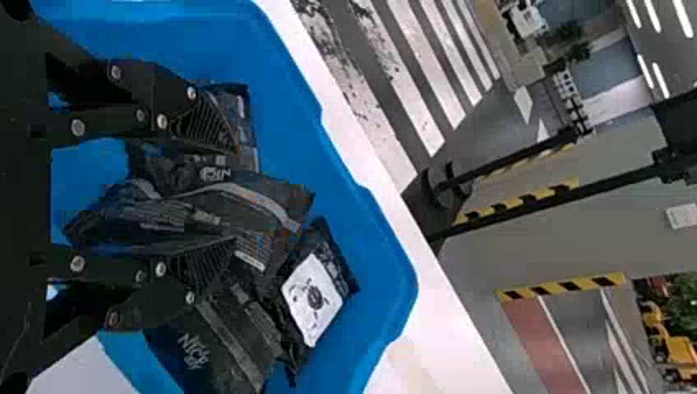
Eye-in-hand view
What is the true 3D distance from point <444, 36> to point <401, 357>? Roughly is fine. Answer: Roughly 14 ft
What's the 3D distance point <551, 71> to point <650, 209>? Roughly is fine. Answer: Roughly 33 ft
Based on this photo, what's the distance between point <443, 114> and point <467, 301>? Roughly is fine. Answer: Roughly 5 ft
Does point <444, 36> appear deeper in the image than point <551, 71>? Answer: No
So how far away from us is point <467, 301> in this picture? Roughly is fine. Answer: Roughly 7 ft
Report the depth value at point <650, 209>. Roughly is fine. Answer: Roughly 6 ft
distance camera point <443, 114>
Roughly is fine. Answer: Roughly 10 ft
